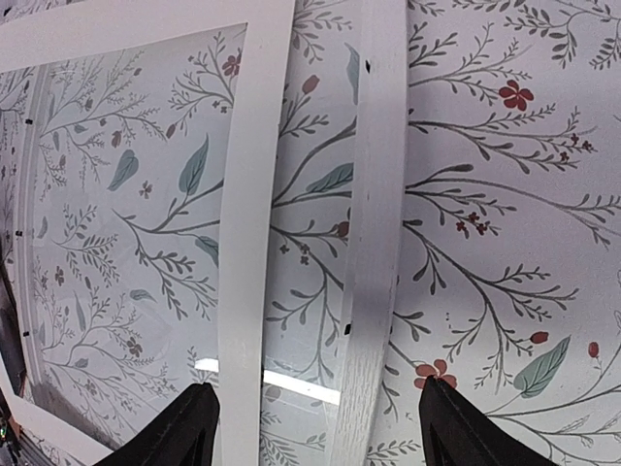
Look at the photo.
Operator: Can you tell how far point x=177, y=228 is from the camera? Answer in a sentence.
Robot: Point x=177, y=228 is at a depth of 16.9 cm.
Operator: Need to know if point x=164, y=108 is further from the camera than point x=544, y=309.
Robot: Yes
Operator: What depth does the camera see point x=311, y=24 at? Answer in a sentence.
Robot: Point x=311, y=24 sits 14.2 cm from the camera.
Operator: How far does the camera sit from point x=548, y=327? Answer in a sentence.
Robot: Relative to the camera, point x=548, y=327 sits at a depth of 11.2 cm.
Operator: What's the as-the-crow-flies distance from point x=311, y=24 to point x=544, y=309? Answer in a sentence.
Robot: The direct distance between point x=311, y=24 and point x=544, y=309 works out to 16.8 cm.
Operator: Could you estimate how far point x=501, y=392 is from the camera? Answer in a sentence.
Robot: Judging by eye, point x=501, y=392 is 11.8 cm from the camera.
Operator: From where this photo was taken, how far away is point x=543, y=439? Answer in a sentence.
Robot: Looking through the camera, point x=543, y=439 is about 11.0 cm away.
